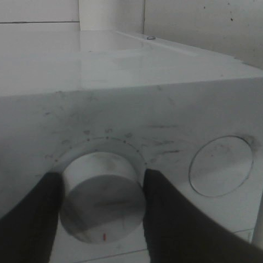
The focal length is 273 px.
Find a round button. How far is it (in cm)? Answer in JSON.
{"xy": [220, 167], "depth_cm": 13.9}
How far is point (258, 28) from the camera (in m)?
0.17
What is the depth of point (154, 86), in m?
0.12
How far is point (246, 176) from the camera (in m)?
0.14
